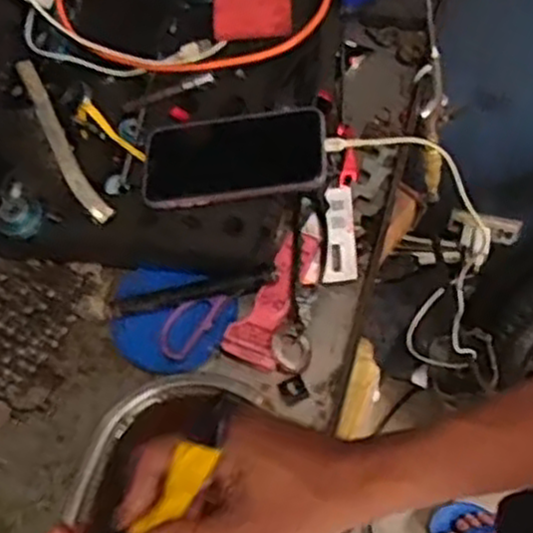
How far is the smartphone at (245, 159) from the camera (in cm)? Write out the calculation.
Edges: (143, 173), (326, 150)
True span parallel to the image plane ≈ 15.4 cm
Apparent span = √((326 − 143)² + (173 − 150)²) = 184 px
Focal length ≈ 770 px
Distance = focal length × true span ÷ apparent span = 770 × 15.4 ÷ 184 = 64.4 cm
